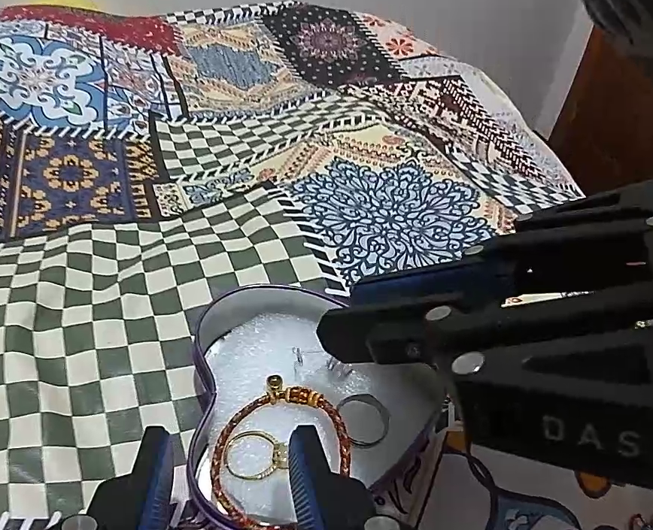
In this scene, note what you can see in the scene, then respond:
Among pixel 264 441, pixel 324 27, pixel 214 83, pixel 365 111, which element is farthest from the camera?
pixel 324 27

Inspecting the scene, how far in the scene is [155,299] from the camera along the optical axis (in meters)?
0.216

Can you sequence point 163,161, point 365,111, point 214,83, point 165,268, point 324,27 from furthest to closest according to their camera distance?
point 324,27 → point 214,83 → point 365,111 → point 163,161 → point 165,268

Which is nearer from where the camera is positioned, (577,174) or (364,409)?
(364,409)

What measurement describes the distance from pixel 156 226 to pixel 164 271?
6.7cm

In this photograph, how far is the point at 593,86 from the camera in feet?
5.717

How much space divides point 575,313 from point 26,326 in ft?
0.688

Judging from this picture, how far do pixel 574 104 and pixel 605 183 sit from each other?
1.294 ft

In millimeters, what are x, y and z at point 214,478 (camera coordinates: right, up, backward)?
(-35, -70, -137)

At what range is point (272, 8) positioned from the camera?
2.225 feet

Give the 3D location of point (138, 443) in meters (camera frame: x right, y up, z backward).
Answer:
(-0.076, -0.073, -0.168)

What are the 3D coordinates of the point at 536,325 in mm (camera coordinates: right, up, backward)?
(46, -12, -93)

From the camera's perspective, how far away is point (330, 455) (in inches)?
6.10

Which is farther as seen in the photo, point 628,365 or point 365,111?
point 365,111

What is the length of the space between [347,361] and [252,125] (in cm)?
33.8

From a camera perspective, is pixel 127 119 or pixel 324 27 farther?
pixel 324 27

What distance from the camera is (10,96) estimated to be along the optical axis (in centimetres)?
30.6

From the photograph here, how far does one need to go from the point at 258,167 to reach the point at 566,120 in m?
2.099

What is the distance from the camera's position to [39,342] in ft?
0.584

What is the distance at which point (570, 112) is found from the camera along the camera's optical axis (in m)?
1.902

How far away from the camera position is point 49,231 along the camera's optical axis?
259 mm

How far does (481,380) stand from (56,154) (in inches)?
13.78

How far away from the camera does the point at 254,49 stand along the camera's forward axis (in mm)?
611
